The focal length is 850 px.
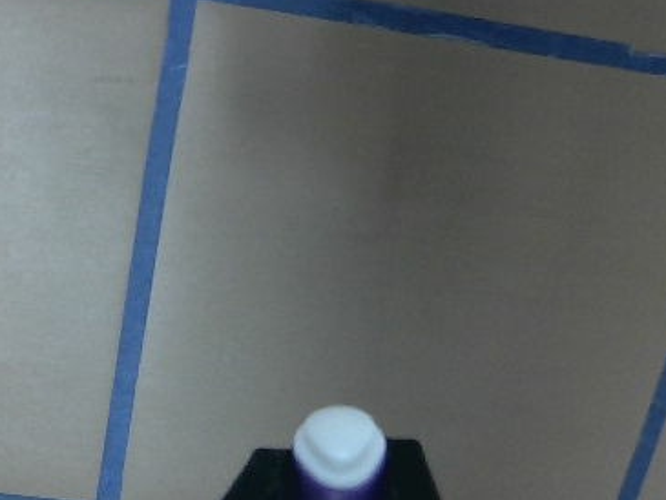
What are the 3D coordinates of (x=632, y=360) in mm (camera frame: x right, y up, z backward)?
(133, -49, -395)

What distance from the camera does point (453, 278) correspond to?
36.8 cm

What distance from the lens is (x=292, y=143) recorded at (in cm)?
33.6

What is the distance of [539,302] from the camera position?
1.240ft

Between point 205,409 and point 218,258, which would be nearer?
point 218,258

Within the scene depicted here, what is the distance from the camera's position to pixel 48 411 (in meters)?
0.37

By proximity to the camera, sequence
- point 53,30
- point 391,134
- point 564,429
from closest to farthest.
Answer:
point 53,30 < point 391,134 < point 564,429

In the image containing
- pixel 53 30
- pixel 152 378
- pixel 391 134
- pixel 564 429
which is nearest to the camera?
pixel 53 30

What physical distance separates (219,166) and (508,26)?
0.13 m

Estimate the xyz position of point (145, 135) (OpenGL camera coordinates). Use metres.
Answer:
(-0.074, 0.045, -0.327)

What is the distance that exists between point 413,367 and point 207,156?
132 millimetres

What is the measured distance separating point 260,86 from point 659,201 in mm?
176

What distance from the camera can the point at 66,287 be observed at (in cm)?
34.6

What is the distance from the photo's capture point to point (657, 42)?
1.122 ft

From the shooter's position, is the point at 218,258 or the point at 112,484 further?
the point at 112,484

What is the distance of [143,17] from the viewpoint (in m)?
0.31

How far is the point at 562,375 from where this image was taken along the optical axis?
39.3 centimetres

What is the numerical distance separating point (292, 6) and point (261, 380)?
161 millimetres

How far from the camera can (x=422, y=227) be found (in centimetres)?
35.7

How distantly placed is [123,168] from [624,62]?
20.4 centimetres

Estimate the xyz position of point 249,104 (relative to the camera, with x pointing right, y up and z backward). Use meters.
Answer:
(-0.033, 0.057, -0.328)

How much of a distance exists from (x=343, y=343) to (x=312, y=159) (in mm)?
85

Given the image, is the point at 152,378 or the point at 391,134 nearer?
the point at 391,134
